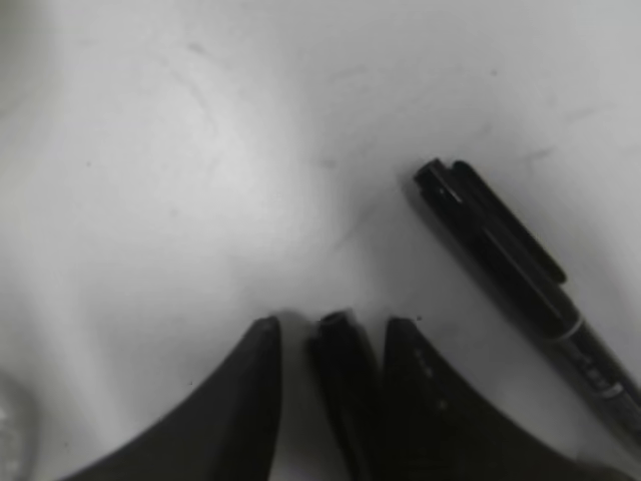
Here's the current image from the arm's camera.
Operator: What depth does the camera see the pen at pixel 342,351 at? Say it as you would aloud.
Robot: twelve centimetres
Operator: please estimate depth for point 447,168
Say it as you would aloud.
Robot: eleven centimetres
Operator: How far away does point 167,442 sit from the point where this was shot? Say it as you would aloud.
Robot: seven centimetres
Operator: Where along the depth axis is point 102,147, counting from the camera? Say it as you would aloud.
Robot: twelve centimetres
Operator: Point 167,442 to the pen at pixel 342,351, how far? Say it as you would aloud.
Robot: six centimetres
